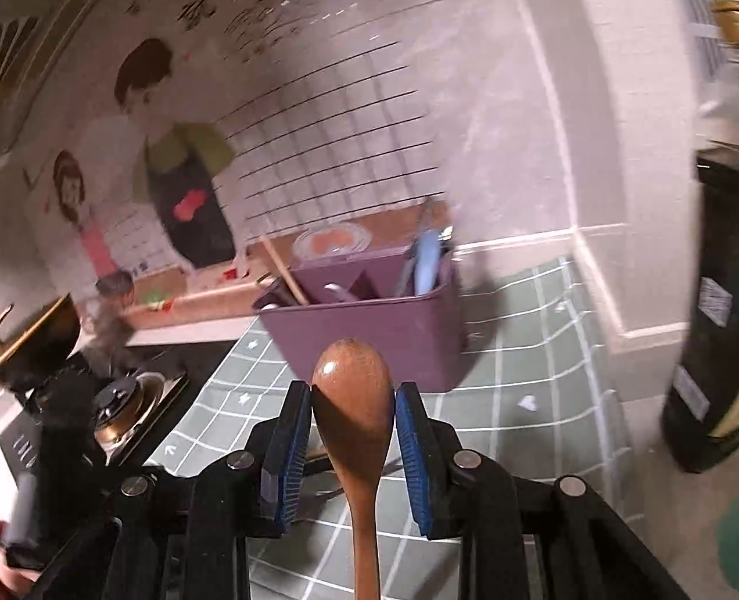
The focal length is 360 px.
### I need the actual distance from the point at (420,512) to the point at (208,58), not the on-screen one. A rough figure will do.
roughly 53 cm

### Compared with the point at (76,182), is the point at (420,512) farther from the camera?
no

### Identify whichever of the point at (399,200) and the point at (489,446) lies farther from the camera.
the point at (399,200)

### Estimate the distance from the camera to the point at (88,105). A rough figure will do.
roughly 45 cm

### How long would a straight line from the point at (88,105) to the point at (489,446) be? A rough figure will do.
roughly 82 cm

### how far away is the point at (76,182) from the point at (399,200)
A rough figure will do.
roughly 72 cm

